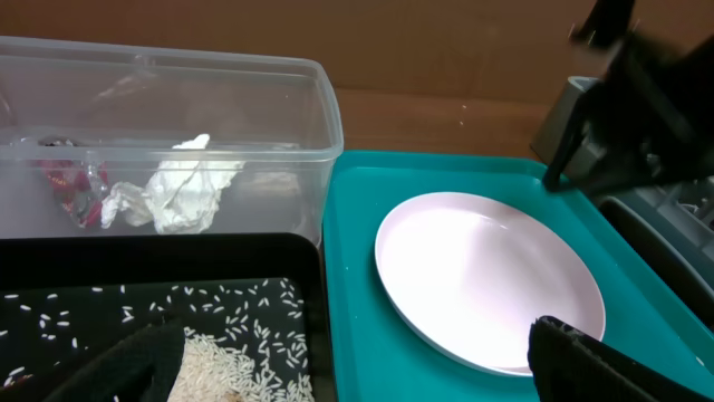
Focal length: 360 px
Question: How far left/right must the TCP travel to sit in line with the black tray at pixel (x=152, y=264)?
[A] 14.7 cm to the right
[B] 14.7 cm to the left
Answer: B

Question: Project the fingertip-to-black tray vector onto the approach axis: how long is it?
[A] 8.4 cm
[B] 14.0 cm
[C] 23.3 cm
Answer: B

Question: Give the horizontal offset in the image from the fingertips to the round plate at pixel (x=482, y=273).
[A] 11.0 cm to the right
[B] 11.0 cm to the left
Answer: A

Question: how far r the fingers from the white tissue
[A] 11.6 cm
[B] 36.1 cm
[C] 63.7 cm
[D] 20.5 cm
Answer: D

